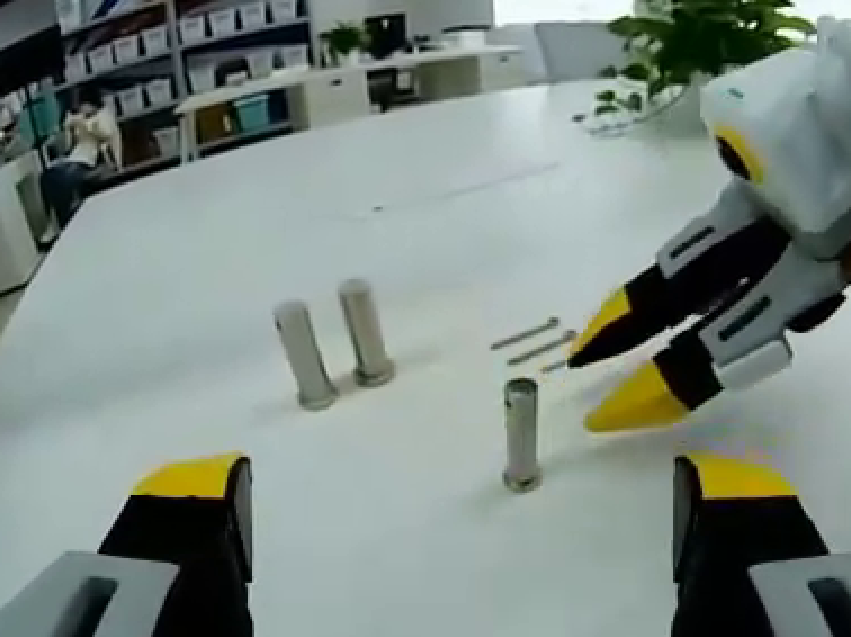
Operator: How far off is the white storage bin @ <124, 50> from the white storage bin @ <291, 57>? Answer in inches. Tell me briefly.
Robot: Roughly 70.8 inches.
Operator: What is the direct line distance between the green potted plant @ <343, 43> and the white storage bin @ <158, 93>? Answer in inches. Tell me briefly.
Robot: Estimated: 94.7 inches.
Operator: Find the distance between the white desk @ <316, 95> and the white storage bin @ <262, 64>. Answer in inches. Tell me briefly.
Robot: 85.5 inches
